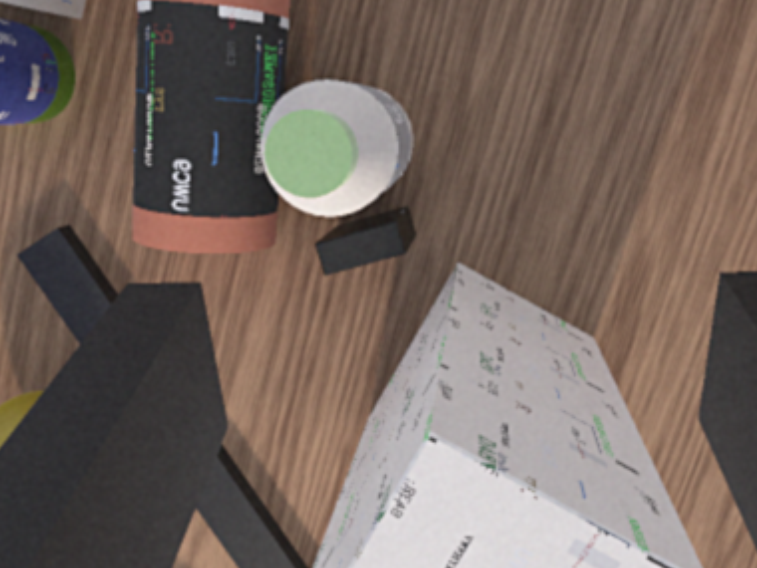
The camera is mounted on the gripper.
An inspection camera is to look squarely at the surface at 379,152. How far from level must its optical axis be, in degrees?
Approx. 31 deg
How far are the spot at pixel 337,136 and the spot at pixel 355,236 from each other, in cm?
Approx. 7.1 centimetres
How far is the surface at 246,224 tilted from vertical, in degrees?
Approx. 39 deg
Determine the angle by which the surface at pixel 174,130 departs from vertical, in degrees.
Approx. 83 deg
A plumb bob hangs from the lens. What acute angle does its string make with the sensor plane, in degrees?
Approx. 74 deg
